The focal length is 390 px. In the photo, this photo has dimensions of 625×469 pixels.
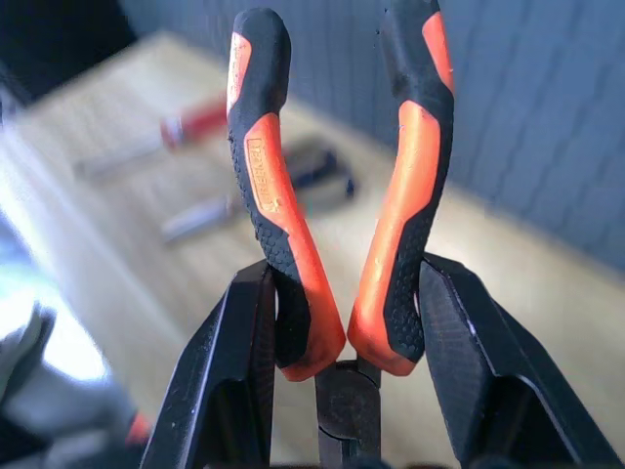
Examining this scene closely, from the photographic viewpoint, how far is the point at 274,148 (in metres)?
0.090

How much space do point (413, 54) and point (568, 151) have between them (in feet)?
0.629

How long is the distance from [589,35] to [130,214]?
0.355m

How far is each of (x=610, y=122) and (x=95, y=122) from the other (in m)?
0.480

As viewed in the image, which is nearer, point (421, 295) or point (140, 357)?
point (421, 295)

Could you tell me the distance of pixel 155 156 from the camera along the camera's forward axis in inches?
15.66

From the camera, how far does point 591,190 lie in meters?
0.234

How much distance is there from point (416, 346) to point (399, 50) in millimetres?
68

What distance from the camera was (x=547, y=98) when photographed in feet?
0.708

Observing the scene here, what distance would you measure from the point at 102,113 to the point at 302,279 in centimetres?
46.6

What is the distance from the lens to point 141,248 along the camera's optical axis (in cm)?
33.3

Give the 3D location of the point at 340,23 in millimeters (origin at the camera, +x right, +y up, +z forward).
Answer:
(25, 161, 291)

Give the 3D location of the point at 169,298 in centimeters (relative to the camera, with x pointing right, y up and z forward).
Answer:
(-10.8, -5.0, 30.2)

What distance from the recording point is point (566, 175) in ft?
0.785

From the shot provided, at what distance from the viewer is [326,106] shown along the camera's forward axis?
375 mm

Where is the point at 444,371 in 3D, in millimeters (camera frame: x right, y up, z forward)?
(27, -27, 77)

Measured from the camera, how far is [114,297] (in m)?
0.311

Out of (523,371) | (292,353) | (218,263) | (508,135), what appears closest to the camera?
(523,371)

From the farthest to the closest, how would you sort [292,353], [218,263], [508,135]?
[218,263] → [508,135] → [292,353]

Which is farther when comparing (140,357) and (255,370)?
(140,357)

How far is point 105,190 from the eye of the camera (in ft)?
1.249

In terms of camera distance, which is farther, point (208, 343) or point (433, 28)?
point (433, 28)

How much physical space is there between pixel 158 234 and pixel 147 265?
3.1 cm
